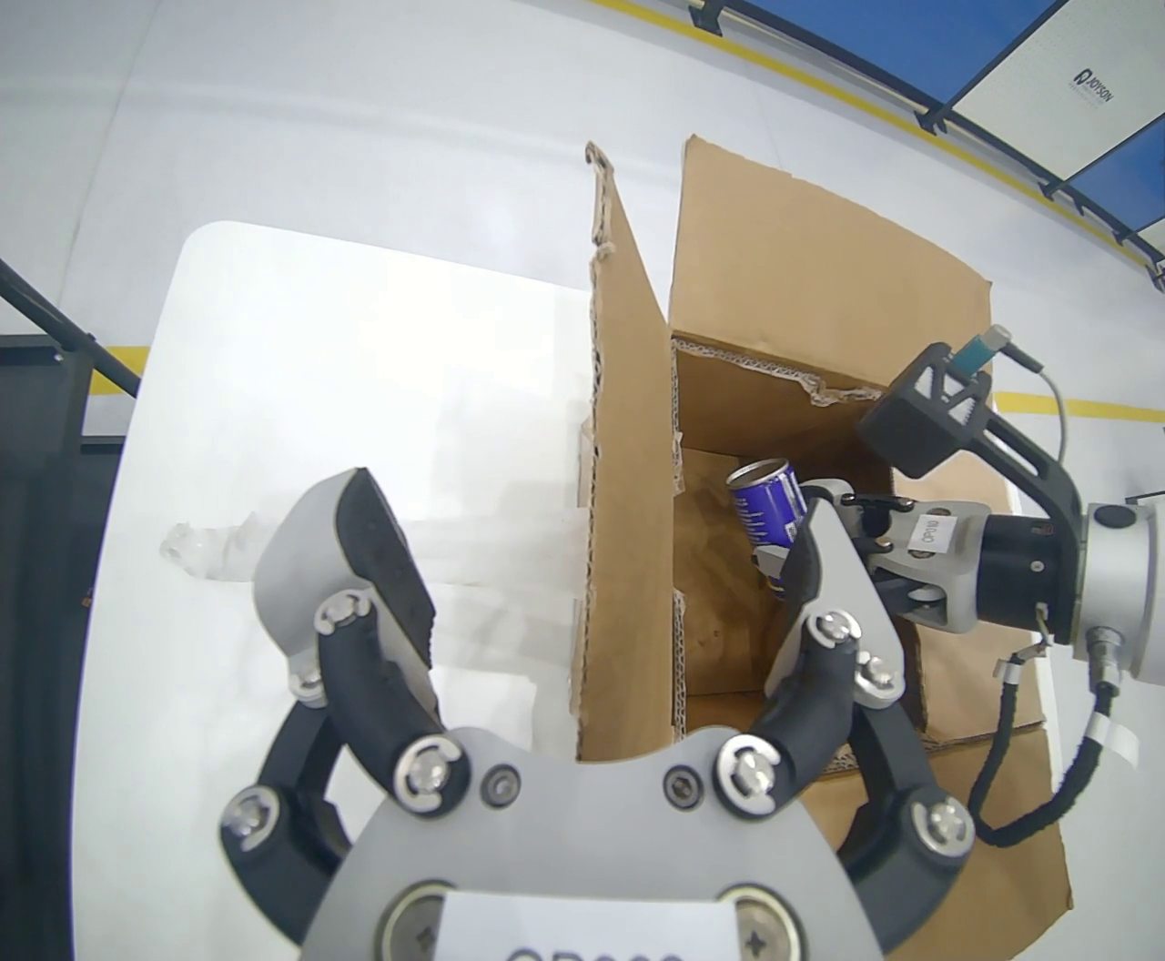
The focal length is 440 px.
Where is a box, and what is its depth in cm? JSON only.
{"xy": [803, 298], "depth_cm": 27.8}
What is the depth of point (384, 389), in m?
0.34
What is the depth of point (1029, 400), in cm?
191.9
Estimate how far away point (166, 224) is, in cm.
84.1
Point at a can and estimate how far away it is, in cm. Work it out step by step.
Position in the image: (770, 505)
Edge pixels: (740, 516), (800, 494)
Size in pixels = sqrt((800 - 740)^2 + (516 - 494)^2) = 64 px
Physical size ≈ 4.1 cm
Distance = focal length * physical size / size in pixels = 440 * 4.1 / 64 = 28.2 cm
